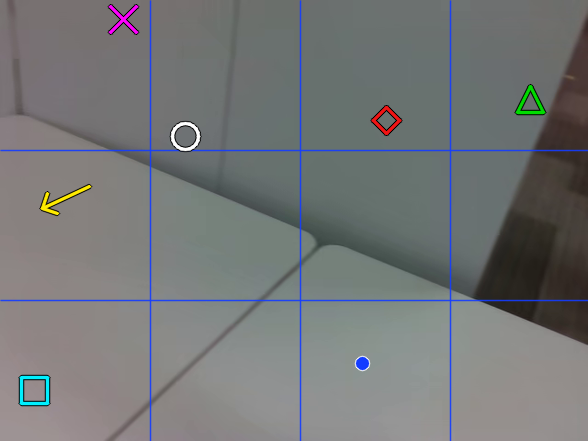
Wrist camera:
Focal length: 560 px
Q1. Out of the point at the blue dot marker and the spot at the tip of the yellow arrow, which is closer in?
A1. Looks like the point at the blue dot marker.

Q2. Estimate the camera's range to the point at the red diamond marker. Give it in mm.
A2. Its depth is about 660 mm.

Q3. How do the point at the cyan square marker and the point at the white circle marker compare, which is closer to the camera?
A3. The point at the cyan square marker is closer to the camera.

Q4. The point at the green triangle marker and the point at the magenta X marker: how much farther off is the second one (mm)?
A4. 197 mm farther.

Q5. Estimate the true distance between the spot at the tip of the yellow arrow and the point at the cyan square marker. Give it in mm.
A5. Close to 312 mm.

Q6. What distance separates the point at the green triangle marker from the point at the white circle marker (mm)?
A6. Roughly 462 mm.

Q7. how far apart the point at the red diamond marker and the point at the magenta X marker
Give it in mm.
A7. Roughly 395 mm.

